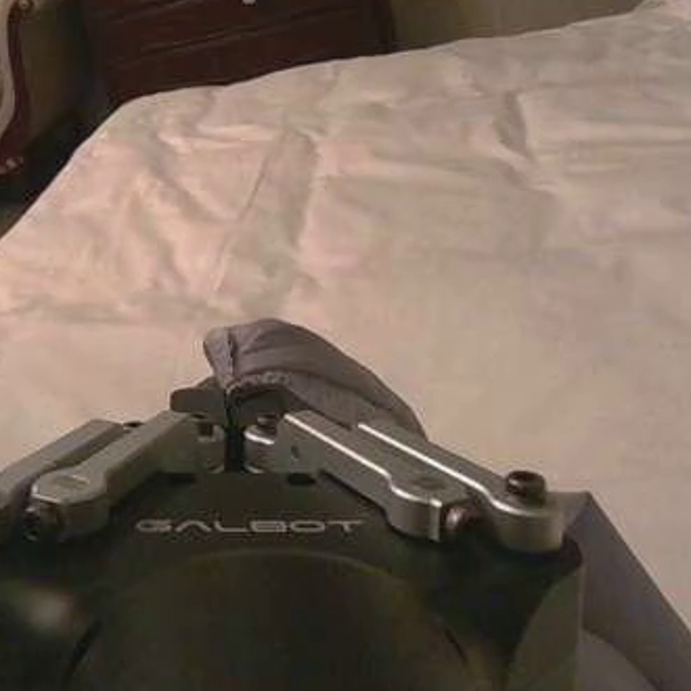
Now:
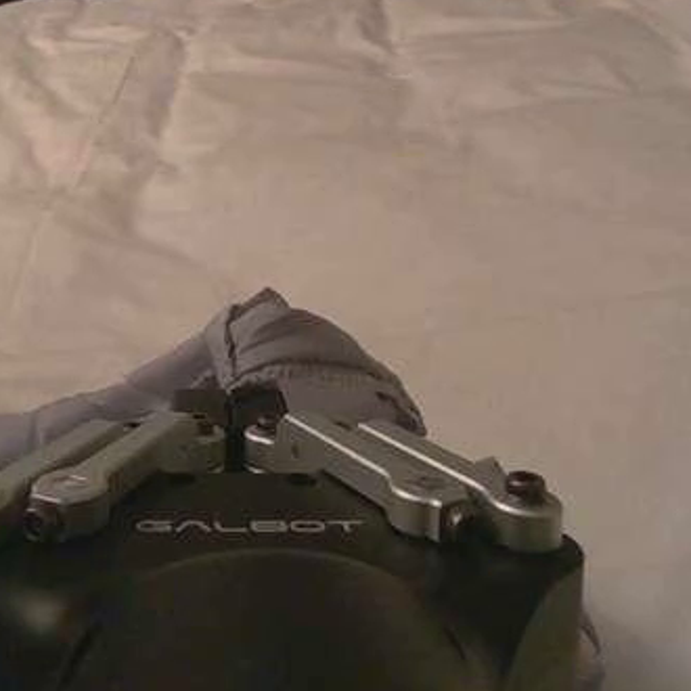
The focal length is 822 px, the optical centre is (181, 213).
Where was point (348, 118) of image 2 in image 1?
[491, 233]
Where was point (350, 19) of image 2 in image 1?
[486, 122]
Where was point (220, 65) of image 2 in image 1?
[354, 170]
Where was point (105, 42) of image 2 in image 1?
[237, 142]
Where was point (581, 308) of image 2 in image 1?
out of view
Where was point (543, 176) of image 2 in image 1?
out of view
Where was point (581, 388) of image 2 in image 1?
out of view
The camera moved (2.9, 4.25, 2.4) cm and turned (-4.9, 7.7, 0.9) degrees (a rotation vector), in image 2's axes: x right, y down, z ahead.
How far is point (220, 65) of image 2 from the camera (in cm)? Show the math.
Match in image 1: (354, 170)
Lens distortion: small
With the camera's turn undone = (354, 170) rotated by (4.9, -7.7, -0.9) degrees = (241, 99)
Shift in y = 99 − 65 = 34 px
Pixels from centre = 99 − 213 = -114 px
Depth = (focal length × move down − pixels from centre × move ahead) ÷ shift = (822 × 4.25 − (-114) × 2.4) ÷ 34 = (3493.5 − (-273.6)) ÷ 34 = 3767.1 ÷ 34 = 110.8 cm
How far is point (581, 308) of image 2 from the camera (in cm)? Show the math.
Match in image 1: out of view, so can't triangulate
Depth by eye ≈ 51.9 cm
